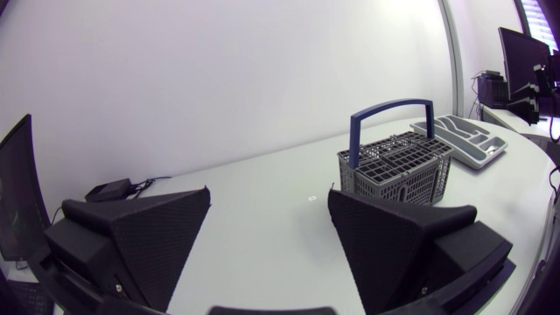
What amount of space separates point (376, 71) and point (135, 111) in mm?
1096

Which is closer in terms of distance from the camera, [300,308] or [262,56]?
[300,308]

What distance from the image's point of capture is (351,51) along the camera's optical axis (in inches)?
30.25

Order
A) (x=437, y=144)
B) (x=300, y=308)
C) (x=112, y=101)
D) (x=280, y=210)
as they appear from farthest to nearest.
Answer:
1. (x=112, y=101)
2. (x=280, y=210)
3. (x=437, y=144)
4. (x=300, y=308)

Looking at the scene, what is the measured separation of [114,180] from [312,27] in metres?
1.136

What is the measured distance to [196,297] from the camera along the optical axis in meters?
0.237

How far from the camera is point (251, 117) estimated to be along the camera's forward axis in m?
0.770

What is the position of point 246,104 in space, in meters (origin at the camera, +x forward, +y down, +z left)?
(0.753, -0.148, 0.098)

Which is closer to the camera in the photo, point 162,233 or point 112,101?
point 162,233

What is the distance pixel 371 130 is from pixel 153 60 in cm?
96.8

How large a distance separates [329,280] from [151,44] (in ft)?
2.976

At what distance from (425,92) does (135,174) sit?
63.56 inches

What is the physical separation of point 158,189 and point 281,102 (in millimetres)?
597

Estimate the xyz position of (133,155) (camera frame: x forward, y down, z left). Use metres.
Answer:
(0.711, 0.054, 0.601)

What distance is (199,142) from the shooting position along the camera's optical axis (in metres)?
0.756

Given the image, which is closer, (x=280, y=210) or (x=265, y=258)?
(x=265, y=258)

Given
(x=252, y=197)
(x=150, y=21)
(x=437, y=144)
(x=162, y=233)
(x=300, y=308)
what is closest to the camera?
(x=162, y=233)

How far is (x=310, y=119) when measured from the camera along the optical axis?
816 mm

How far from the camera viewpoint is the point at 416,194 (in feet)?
0.905

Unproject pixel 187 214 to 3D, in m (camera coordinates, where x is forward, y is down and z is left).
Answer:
(0.078, 0.032, 0.037)

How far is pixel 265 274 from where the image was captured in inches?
10.89

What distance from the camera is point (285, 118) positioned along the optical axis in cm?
79.6

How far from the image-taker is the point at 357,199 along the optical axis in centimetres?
7.3
